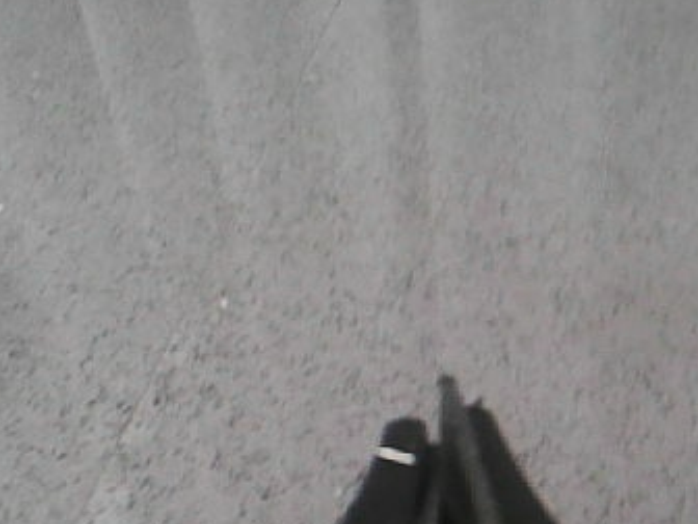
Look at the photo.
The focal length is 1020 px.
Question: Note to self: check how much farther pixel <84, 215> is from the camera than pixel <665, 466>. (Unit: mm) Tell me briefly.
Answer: From the viewpoint, pixel <84, 215> is farther than pixel <665, 466> by approximately 155 mm.

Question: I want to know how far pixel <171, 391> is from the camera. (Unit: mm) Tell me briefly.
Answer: The depth of pixel <171, 391> is 357 mm.

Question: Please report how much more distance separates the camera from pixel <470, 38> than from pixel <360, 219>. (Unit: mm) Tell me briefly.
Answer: How much farther pixel <470, 38> is than pixel <360, 219> from the camera: 152 mm.

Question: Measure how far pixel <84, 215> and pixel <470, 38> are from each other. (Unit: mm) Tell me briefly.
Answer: The estimated distance from pixel <470, 38> to pixel <84, 215> is 252 mm.

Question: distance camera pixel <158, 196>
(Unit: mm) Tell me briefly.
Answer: Pixel <158, 196> has a depth from the camera of 468 mm.

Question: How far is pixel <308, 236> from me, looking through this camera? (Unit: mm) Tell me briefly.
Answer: Pixel <308, 236> appears at a camera distance of 431 mm.

